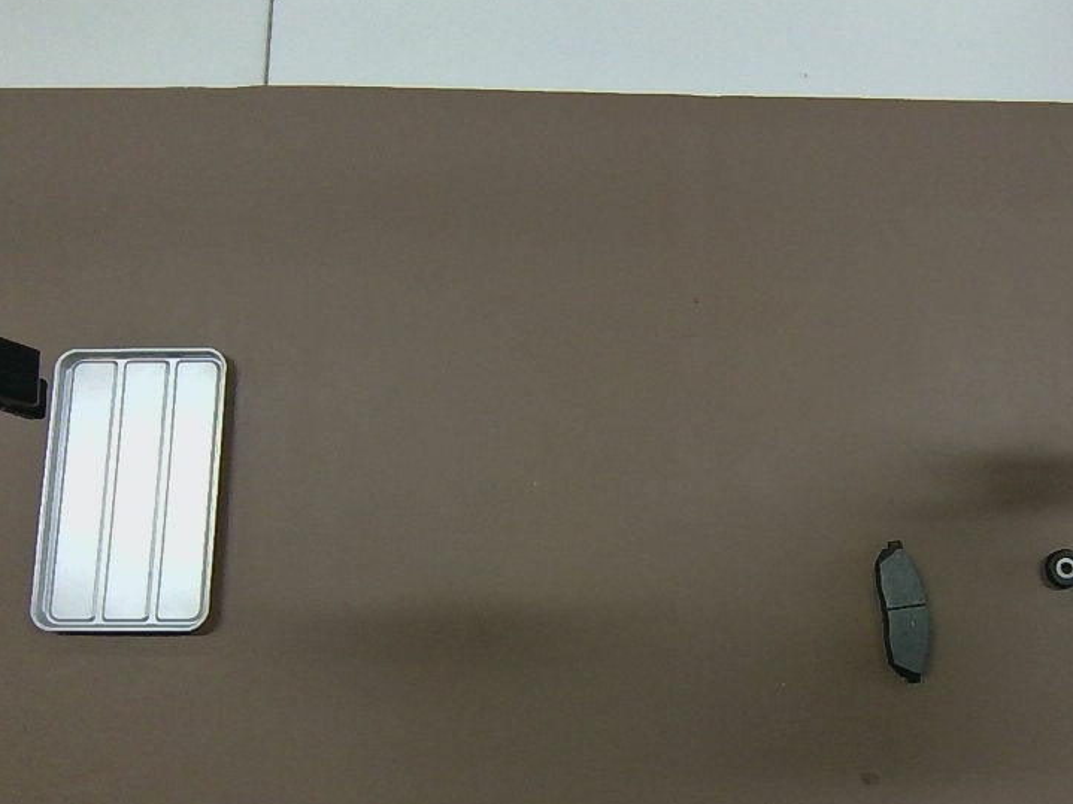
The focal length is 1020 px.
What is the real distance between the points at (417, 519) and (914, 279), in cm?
48.3
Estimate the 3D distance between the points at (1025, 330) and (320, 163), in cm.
64.8
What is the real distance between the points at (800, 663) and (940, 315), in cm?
32.8
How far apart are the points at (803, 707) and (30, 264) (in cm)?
77.8
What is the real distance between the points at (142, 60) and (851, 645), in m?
0.831
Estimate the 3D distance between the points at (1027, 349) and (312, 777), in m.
0.710
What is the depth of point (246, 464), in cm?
87.4
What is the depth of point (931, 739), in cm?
85.5
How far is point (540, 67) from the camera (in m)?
0.936
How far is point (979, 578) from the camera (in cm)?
87.1
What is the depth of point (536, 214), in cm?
91.6
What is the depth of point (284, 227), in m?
0.902
